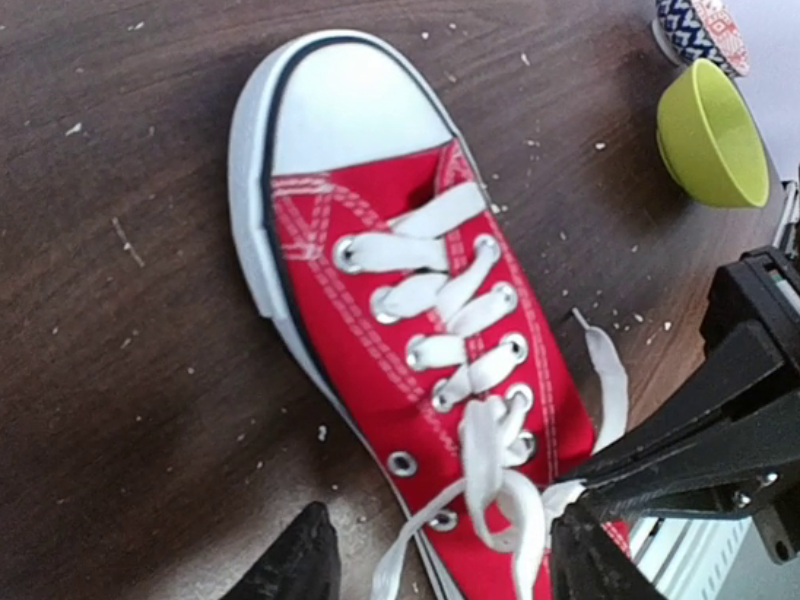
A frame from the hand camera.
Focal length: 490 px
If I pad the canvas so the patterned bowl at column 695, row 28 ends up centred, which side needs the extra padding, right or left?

right

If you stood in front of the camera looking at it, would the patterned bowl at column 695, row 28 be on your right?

no

